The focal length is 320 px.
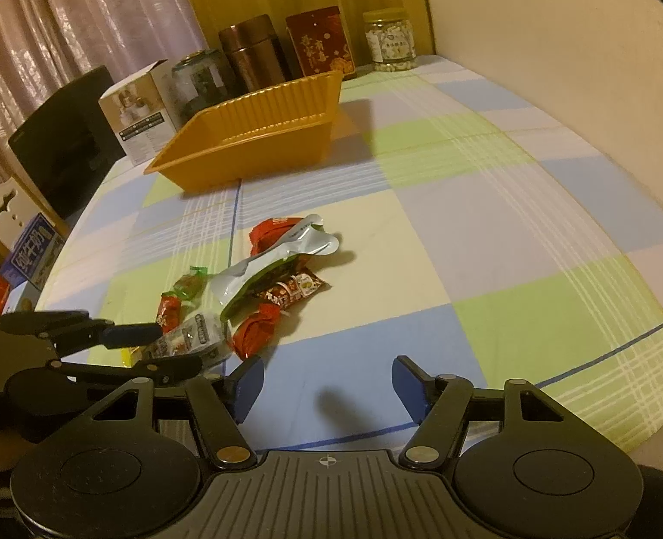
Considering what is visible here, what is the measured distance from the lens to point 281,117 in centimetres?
49.9

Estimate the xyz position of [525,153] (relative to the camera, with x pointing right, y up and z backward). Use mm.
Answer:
(228, 139, -313)

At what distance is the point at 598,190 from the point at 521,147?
11.0 cm

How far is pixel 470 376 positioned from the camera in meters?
0.18

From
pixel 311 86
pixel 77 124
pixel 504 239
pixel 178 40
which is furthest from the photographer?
pixel 178 40

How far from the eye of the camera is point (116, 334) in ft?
0.65

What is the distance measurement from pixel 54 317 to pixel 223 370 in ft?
0.46

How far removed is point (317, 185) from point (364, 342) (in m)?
0.20

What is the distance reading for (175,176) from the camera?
1.297ft

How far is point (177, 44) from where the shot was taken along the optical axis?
3.636 feet

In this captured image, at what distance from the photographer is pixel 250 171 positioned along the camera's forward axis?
397mm

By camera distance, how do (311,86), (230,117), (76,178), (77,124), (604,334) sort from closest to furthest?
(604,334)
(311,86)
(230,117)
(77,124)
(76,178)

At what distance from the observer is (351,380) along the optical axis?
0.649 ft

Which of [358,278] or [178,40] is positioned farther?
[178,40]

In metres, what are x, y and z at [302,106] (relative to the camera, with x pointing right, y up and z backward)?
(-0.047, 0.269, -0.484)

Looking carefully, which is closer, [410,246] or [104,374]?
[104,374]

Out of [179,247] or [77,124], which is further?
[77,124]

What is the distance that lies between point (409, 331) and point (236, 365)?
128mm

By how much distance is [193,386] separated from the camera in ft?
0.28

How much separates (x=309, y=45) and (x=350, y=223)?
466 millimetres

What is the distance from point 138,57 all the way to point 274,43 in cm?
113.9

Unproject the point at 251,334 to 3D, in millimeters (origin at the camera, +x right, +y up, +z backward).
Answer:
(-56, -46, -218)

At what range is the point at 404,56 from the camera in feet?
1.82
